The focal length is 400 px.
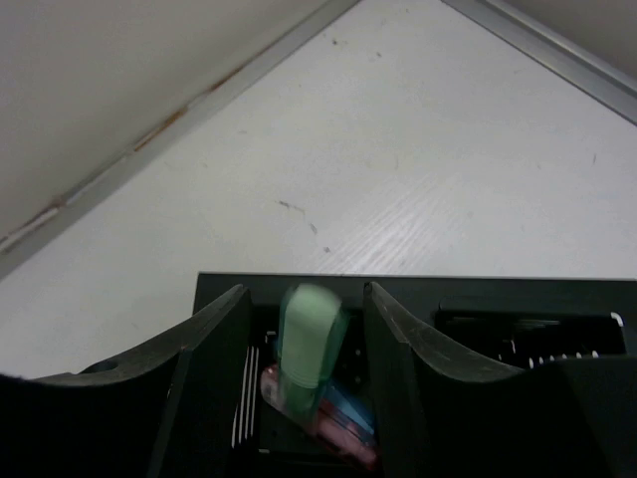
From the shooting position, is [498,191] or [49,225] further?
[49,225]

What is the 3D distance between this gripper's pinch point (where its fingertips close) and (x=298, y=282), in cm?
2.3

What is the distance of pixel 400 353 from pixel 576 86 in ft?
1.278

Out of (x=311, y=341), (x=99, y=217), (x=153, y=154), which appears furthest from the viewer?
(x=153, y=154)

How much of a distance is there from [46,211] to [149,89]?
145 millimetres

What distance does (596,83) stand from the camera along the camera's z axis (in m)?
0.359

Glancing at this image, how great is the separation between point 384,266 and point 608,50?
0.305 metres

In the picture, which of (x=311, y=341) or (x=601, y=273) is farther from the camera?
(x=601, y=273)

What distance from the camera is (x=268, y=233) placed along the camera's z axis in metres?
0.323

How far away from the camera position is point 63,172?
1.119ft

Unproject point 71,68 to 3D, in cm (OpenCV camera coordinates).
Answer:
(-18.1, -12.6, 28.3)

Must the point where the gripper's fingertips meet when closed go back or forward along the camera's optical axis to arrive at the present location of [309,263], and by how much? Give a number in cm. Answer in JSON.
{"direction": "forward", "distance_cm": 16.2}

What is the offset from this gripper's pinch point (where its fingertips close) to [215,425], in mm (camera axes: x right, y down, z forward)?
(-22, 29, -47)

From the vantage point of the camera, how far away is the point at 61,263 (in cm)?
32.8

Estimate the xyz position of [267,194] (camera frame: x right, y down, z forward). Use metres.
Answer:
(-0.045, -0.040, 0.335)

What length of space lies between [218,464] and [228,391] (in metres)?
0.019

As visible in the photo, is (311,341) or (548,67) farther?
(548,67)

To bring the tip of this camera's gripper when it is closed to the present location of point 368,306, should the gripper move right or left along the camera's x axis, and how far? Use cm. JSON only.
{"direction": "right", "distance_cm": 2.3}

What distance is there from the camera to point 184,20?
1.051 ft

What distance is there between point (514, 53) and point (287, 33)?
8.77 inches

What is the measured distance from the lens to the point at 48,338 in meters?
0.307

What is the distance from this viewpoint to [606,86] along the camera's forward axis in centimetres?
35.7

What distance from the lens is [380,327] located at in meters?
0.112

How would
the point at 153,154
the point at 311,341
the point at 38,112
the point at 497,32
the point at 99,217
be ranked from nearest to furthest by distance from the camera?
the point at 311,341 < the point at 38,112 < the point at 99,217 < the point at 153,154 < the point at 497,32

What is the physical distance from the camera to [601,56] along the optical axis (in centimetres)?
37.3

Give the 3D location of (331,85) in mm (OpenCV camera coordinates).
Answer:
(11, -147, 369)

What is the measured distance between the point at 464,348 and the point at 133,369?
0.068 meters
